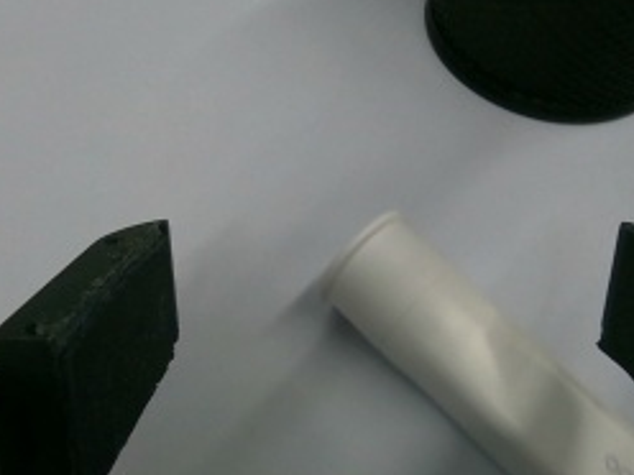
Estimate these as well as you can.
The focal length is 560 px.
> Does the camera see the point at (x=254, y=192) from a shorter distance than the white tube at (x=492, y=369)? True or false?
false
